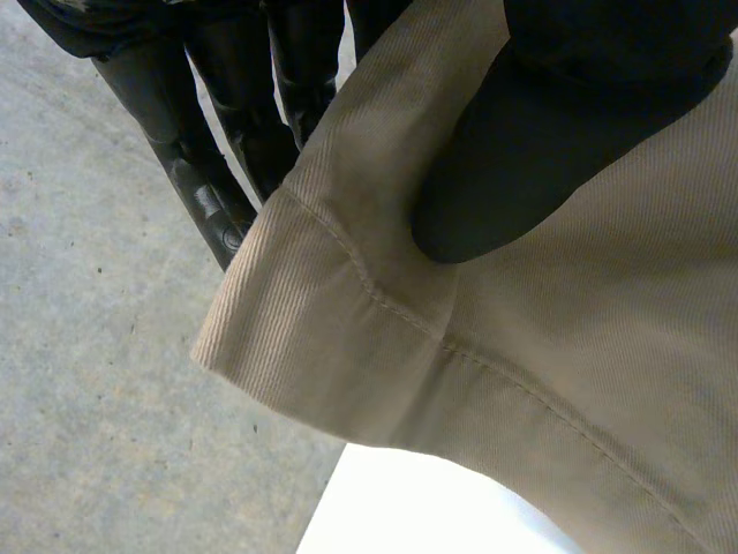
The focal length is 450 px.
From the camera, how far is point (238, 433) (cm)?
48.0 centimetres
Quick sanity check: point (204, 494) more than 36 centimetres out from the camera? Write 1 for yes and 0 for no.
1
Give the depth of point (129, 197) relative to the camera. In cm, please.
47.8 centimetres
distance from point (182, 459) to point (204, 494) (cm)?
4.2 centimetres
